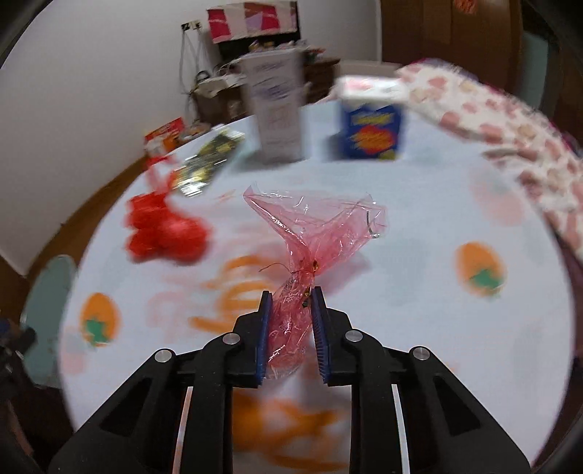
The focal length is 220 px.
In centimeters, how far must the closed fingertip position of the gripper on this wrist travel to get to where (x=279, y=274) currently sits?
3.7

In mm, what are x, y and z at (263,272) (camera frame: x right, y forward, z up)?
(-19, 166, -25)

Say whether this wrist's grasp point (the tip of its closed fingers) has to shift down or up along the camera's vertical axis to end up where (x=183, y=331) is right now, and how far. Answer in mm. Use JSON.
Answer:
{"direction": "down", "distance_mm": 31}

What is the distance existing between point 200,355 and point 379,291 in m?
0.123

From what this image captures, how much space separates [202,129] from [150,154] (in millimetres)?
418

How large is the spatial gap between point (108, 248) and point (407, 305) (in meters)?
0.298

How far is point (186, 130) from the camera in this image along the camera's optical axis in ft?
4.669

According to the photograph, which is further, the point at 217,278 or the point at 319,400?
the point at 217,278

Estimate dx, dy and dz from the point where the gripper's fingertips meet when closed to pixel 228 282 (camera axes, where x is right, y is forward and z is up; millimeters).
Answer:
(-46, 35, 4)

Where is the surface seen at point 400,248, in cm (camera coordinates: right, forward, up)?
(8.8, 16.2, -0.7)

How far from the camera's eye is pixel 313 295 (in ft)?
0.350

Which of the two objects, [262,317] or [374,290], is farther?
[374,290]

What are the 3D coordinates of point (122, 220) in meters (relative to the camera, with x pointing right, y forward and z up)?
(-0.205, 0.222, 0.023)

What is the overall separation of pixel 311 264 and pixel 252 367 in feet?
0.228

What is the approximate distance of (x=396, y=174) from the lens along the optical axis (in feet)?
0.699

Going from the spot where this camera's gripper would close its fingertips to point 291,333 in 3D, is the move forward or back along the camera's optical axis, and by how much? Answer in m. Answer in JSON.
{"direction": "back", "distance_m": 0.023}

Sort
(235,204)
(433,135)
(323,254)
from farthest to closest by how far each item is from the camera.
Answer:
1. (433,135)
2. (235,204)
3. (323,254)

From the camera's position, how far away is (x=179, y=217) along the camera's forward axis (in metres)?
0.169

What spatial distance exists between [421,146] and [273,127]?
0.632 ft

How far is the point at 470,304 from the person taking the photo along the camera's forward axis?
12.2 cm

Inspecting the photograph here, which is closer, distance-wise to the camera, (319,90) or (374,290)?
(374,290)

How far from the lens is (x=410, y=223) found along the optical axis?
17.4cm

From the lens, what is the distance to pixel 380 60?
2.773m

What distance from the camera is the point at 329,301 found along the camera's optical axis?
14.6cm

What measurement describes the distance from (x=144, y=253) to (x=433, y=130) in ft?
1.336

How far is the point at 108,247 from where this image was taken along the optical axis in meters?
0.198

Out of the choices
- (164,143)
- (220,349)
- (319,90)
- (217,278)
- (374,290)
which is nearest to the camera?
(220,349)
